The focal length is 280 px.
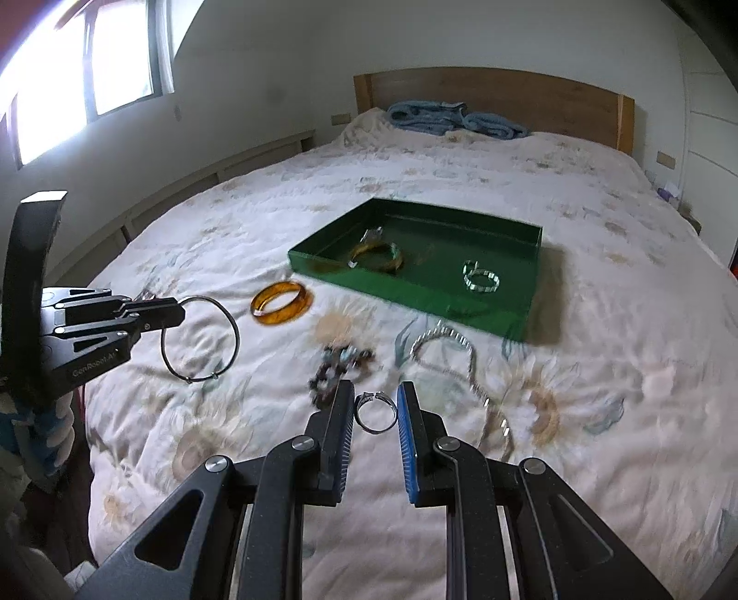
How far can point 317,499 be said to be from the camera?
0.064m

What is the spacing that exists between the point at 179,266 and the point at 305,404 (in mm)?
447

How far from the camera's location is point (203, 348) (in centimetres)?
29.1

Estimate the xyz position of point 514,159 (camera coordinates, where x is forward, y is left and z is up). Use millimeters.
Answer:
(892, -540, 601)

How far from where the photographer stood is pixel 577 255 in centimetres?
34.1

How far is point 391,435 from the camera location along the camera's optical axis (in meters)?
0.196

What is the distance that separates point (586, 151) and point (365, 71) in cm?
151.0

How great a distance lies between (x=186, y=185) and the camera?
1187 millimetres

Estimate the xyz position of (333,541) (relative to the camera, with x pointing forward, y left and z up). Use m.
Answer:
(0.140, 0.027, -0.146)

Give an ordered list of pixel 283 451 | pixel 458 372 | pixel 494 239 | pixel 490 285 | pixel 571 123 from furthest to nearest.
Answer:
1. pixel 571 123
2. pixel 494 239
3. pixel 490 285
4. pixel 458 372
5. pixel 283 451

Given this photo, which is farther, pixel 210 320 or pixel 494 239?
pixel 494 239

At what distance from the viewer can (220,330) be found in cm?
30.9

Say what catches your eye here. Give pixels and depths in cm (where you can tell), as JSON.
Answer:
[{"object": "green tray", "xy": [415, 296], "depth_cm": 28.4}, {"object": "bead bracelet", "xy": [342, 363]}, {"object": "amber bangle", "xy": [282, 305]}, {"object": "silver bracelet", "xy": [482, 279]}, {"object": "silver necklace", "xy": [466, 356]}, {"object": "small silver ring", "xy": [371, 396]}]

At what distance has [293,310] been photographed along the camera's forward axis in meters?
0.315

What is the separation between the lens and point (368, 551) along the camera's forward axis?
0.437ft

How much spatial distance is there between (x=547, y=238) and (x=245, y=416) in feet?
1.549

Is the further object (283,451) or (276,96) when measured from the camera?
(276,96)

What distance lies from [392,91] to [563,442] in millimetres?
2043
